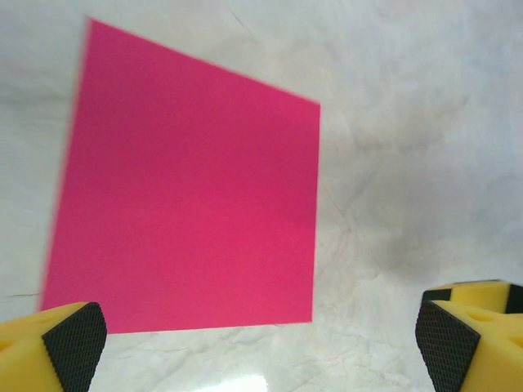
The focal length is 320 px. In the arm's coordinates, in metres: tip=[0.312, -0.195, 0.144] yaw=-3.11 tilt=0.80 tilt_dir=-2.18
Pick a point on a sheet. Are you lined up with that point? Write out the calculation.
Sheet: pixel (188, 188)
Going straight down, the gripper lands at: (149, 281)
Offset right in the picture ≈ 0.023 m
Offset up in the picture ≈ 0.061 m
Picture right, in the arm's axes = (cos(yaw), sin(yaw)) = (cos(-3.11), sin(-3.11)) = (-1.000, -0.032)
Picture up, in the arm's axes = (-sin(yaw), cos(yaw)) = (0.032, -1.000)
Move = offset right × picture right + offset up × picture up = 0.023 × (-1.000, -0.032) + 0.061 × (0.032, -1.000) = (-0.021, -0.062) m
Goal = tip + move = (0.312, -0.195) + (-0.021, -0.062) = (0.291, -0.257) m
Length of the move = √((-0.021)² + (-0.062)²) = 0.065 m
Lined up (within 0.02 m)? 0.065 ≥ 0.02, so no
